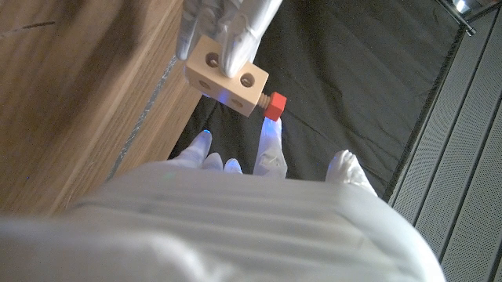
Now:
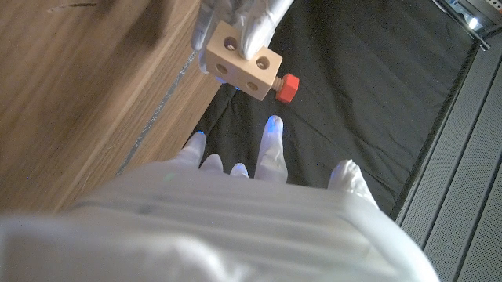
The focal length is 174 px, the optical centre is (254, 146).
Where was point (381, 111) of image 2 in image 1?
[370, 102]
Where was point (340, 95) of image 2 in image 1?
[330, 87]
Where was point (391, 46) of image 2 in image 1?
[379, 35]
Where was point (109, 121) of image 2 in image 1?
[87, 138]
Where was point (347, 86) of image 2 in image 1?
[336, 78]
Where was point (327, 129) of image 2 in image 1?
[318, 123]
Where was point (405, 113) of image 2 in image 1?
[394, 103]
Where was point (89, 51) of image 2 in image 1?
[54, 72]
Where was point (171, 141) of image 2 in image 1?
[159, 146]
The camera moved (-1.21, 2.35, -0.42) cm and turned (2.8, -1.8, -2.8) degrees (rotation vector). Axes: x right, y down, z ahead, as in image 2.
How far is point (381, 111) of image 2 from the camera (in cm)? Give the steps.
Same point in image 1: (370, 102)
Lens distortion: small
Without the rotation = (370, 102) rotated by (-2.8, 1.8, 2.8) degrees = (379, 116)
Parallax in y = 116 - 111 = 5 px, too small to triangulate
Depth by eye ~ 69.6 cm
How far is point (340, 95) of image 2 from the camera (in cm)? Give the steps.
Same point in image 1: (330, 87)
Lens distortion: small
Without the rotation = (330, 87) rotated by (-2.8, 1.8, 2.8) degrees = (338, 99)
Parallax in y = 99 - 95 = 4 px, too small to triangulate
Depth by eye ~ 67.2 cm
